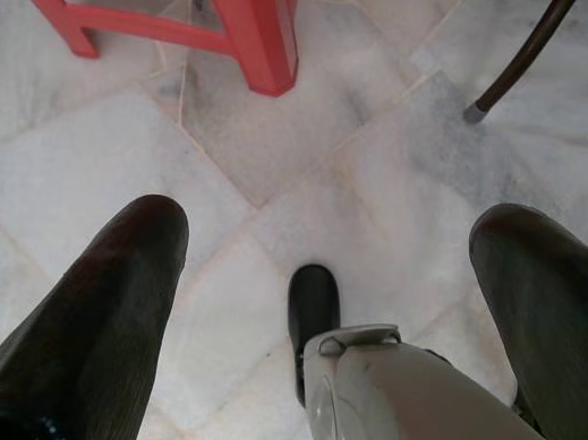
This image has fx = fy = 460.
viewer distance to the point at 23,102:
26.0 inches
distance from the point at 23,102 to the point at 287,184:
15.9 inches
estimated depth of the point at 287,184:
25.5 inches
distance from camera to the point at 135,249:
3.2 inches
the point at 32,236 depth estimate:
25.7 inches
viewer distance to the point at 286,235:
25.4 inches
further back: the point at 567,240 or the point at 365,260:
the point at 365,260
